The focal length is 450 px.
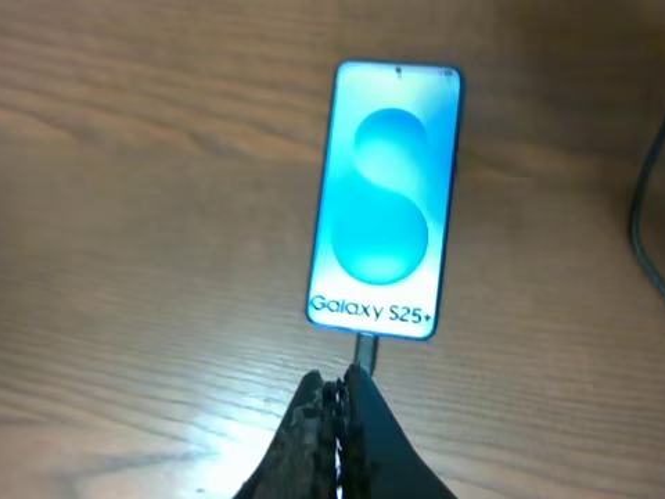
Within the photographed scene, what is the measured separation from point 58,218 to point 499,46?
297 mm

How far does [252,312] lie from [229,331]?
0.062 feet

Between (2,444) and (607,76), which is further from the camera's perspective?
(2,444)

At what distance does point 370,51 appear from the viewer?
27.5cm

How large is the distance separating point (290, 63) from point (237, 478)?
25.6cm

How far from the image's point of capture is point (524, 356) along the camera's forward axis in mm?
256

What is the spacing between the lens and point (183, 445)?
272mm

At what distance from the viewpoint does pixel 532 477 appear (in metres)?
0.252

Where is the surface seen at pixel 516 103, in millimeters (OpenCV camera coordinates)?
(108, -86, 265)

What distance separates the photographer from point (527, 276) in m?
0.259

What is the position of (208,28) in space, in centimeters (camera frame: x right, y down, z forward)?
(-8.0, -14.2, 28.6)

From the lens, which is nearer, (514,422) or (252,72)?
(514,422)

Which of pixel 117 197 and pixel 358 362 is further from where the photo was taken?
pixel 117 197

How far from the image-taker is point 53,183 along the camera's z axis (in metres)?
0.290

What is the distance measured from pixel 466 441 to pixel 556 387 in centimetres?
5.9

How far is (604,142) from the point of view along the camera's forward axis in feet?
0.851

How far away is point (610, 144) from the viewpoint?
0.259 metres

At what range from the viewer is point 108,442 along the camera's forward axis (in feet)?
0.908

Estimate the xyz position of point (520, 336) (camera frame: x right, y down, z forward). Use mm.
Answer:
(107, 49, 257)

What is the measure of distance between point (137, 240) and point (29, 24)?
6.70 inches

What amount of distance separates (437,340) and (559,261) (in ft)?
0.271
